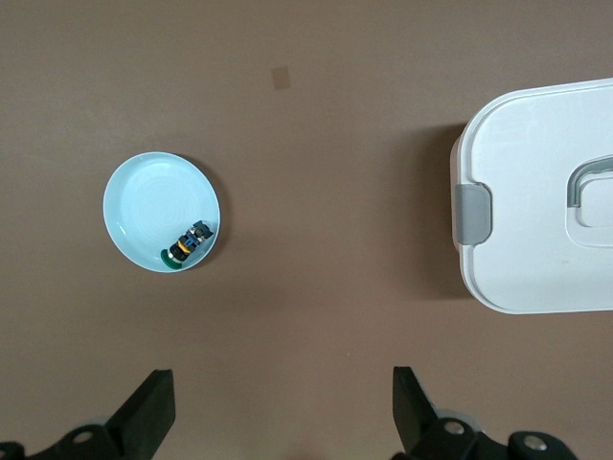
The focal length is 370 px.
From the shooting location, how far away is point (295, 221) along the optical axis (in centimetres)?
56.4

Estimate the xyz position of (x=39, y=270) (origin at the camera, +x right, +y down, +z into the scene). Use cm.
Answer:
(-45.4, 6.2, 62.0)

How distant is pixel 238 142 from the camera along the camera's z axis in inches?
21.56

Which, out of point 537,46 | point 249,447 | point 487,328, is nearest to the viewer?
point 537,46

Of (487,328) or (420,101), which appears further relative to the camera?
(487,328)

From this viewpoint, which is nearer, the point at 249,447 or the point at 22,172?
the point at 22,172

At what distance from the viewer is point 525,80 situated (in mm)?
497

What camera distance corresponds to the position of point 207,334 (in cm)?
61.5

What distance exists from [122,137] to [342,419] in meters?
0.576

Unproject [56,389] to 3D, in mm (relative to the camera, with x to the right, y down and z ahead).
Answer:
(-457, 280, 663)

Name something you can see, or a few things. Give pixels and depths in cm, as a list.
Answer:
- plate (144, 201): 57.7 cm
- switch (188, 241): 54.4 cm
- box (536, 240): 38.7 cm

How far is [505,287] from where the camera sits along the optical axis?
1.315 feet

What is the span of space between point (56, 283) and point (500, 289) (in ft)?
2.203

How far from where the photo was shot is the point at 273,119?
0.536 meters

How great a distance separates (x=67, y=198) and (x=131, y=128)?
0.160 metres

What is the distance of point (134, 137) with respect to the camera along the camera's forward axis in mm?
560

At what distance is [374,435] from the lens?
62.5 cm

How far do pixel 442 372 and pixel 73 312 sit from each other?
24.55 inches
